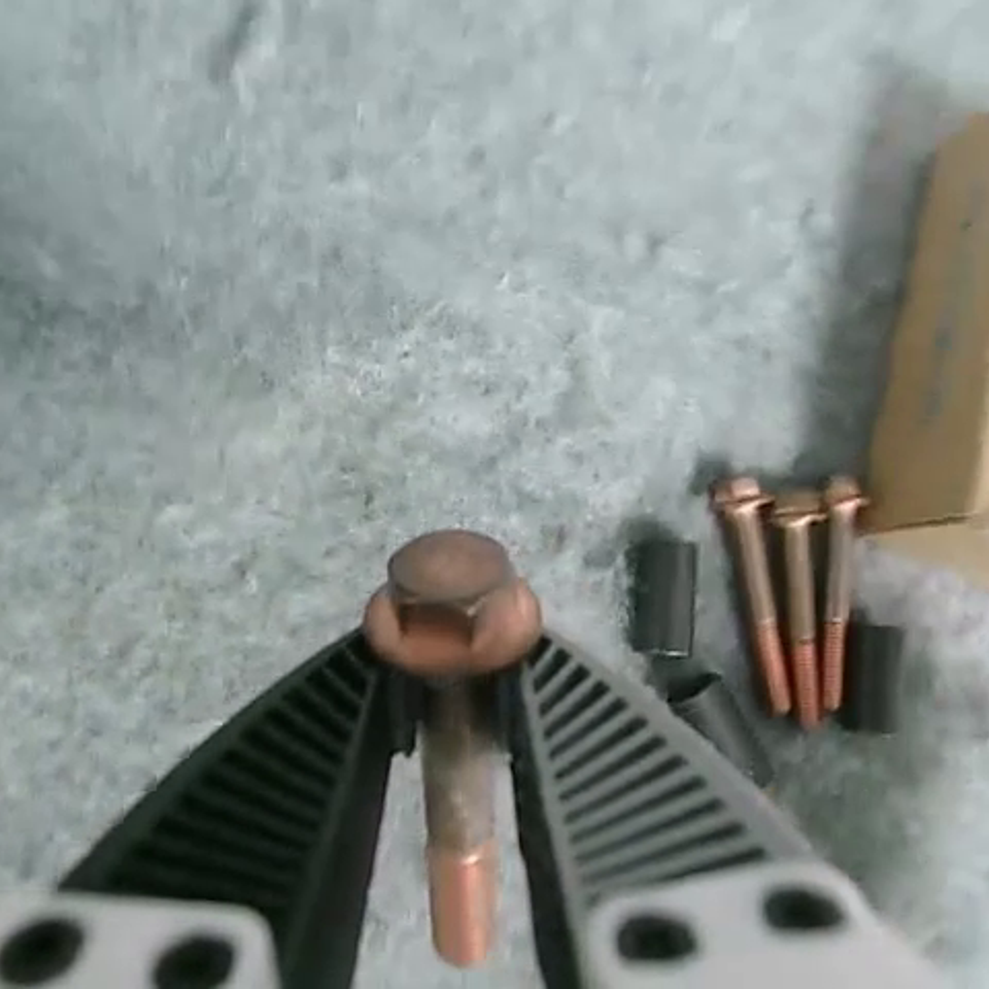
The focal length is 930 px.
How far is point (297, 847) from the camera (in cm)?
8.8
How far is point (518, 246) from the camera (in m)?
0.30
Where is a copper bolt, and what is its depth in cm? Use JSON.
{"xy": [800, 509], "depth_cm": 30.2}
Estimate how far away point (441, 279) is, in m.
0.29
